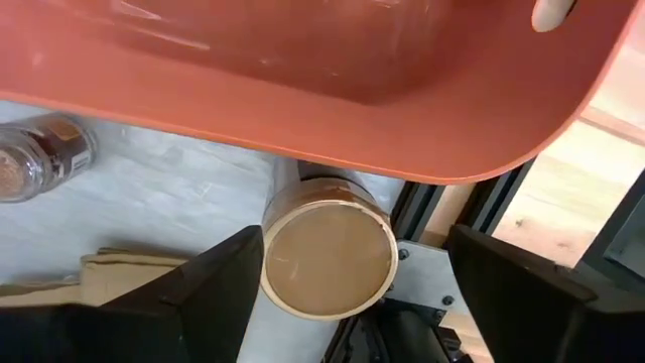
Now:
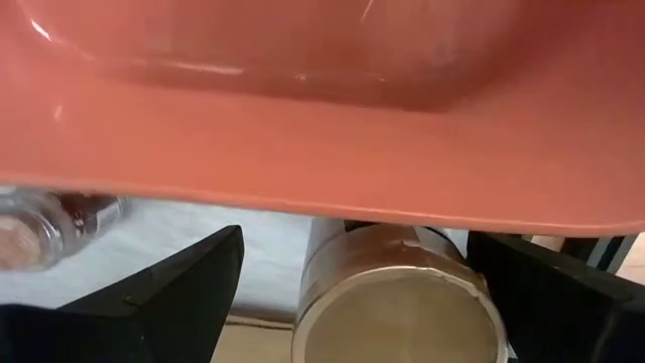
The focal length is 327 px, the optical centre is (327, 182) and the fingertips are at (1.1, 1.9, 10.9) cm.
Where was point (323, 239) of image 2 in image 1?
[283, 185]
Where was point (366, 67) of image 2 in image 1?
[321, 61]
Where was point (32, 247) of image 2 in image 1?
[16, 178]
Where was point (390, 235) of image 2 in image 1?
[330, 183]
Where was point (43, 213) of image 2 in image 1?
[27, 149]
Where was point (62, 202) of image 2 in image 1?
[40, 144]
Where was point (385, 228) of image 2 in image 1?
[327, 179]
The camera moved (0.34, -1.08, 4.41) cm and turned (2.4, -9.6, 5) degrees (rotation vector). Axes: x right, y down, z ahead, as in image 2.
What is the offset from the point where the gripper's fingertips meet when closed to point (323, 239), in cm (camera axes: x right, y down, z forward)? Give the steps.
Match in image 1: (283, 185)
Lens distortion: small
Corrected for the turn = (283, 185) rotated by (-2.4, 9.6, -5) degrees = (339, 200)
Disparity in y = 200 - 239 = -39 px
Pixels from centre = 200 - 182 = 18 px
Depth = (focal length * move down - pixels from centre * move ahead) / disparity = (327 * (-1.08) - 18 * 4.41) / (-39) = (-353.16 - 79.38) / (-39) = -432.54 / (-39) = 11.1 cm
Right of the camera = (x - centre x) * depth / focal length = (323 - 327) * 11.1 / 327 = -0.1 cm
Down from the camera = (y - centre y) * depth / focal length = (239 - 182) * 11.1 / 327 = 1.9 cm
Offset = (right, down, depth) - fingertips = (-0.1, 1.9, 11.1) - (1.1, 1.9, 10.9) = (-1.2, 0.0, 0.2) cm
Between the fingers? yes
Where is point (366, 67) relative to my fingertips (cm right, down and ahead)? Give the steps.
Match in image 1: (321, 61)
Lens distortion: small
Corrected for the turn = (321, 61) rotated by (-2.4, 9.6, -5) degrees = (366, 74)
Disparity in y = 74 - 67 = 7 px, too small to triangulate
Estimated depth ~ 16.9 cm
Right of the camera = (x - centre x) * depth / focal length = (366 - 327) * 16.9 / 327 = 2.0 cm
Down from the camera = (y - centre y) * depth / focal length = (67 - 182) * 16.9 / 327 = -5.9 cm
Offset = (right, down, depth) - fingertips = (2.0, -5.9, 16.9) - (1.1, 1.9, 10.9) = (0.9, -7.8, 6.0) cm
Between the fingers? no
